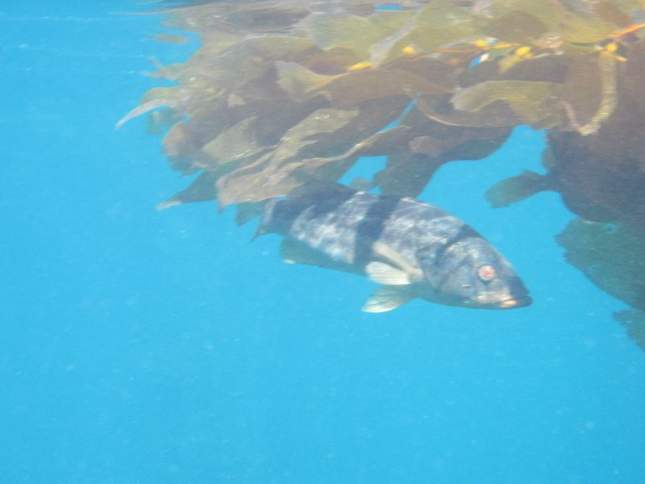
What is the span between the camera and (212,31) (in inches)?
367

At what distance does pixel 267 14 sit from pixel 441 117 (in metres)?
5.81

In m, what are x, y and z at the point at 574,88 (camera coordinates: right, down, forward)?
(1.72, -1.05, 3.53)

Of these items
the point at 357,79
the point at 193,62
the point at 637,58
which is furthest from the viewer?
the point at 193,62

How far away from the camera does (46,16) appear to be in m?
11.8

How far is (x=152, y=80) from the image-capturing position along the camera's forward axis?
52.2 ft

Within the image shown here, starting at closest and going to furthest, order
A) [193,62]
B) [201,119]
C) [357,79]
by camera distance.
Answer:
1. [357,79]
2. [201,119]
3. [193,62]

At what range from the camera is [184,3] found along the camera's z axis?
29.6 ft

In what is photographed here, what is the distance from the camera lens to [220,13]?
8.90m

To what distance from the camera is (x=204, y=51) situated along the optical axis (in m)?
7.11

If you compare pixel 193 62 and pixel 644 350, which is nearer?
pixel 644 350

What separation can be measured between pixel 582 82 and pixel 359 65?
5.42 ft

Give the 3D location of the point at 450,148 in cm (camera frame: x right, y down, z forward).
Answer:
(107, -78, 434)

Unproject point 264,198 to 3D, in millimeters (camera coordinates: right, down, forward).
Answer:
(-500, -369, 4418)

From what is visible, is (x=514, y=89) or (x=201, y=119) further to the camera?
(x=201, y=119)

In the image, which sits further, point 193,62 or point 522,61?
point 193,62

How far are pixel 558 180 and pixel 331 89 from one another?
2028mm

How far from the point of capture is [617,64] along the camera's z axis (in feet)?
11.3

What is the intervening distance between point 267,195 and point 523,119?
83.0 inches

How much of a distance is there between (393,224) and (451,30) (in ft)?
5.08

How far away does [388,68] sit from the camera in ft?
13.5

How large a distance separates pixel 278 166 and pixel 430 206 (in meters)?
1.35

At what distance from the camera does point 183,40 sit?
35.6 feet
